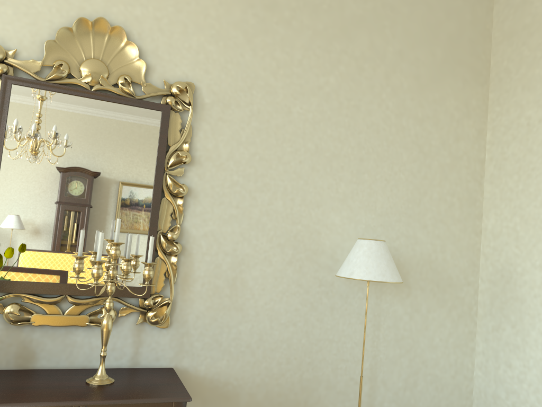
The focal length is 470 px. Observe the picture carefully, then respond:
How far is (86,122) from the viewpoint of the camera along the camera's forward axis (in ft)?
7.92

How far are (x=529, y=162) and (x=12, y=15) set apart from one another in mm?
3173

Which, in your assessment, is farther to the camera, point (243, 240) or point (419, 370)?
point (419, 370)

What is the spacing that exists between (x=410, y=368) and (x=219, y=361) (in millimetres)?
1328

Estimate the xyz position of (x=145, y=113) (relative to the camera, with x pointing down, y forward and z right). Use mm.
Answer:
(-482, 2524, -673)

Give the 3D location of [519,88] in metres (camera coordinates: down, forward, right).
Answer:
(-0.79, 3.25, 1.72)

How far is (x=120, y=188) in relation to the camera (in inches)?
96.9

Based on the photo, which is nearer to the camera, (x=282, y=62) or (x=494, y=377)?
(x=282, y=62)

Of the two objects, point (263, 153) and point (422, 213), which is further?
point (422, 213)

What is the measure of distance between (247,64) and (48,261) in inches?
61.1

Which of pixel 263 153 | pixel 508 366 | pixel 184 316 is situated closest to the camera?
pixel 184 316

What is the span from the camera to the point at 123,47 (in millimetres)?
2529

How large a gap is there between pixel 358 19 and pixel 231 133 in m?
1.20

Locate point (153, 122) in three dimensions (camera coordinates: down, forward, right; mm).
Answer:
(-436, 2537, -637)

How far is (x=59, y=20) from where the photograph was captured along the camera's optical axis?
243 centimetres

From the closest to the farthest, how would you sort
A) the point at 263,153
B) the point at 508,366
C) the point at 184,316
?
the point at 184,316 < the point at 263,153 < the point at 508,366

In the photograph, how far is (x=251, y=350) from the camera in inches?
108

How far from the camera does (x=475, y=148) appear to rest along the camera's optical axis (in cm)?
343

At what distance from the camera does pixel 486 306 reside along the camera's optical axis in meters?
3.30

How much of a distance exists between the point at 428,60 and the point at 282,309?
6.59ft

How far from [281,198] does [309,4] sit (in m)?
1.25

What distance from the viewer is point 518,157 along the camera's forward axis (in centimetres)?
319

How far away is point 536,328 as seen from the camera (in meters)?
2.93
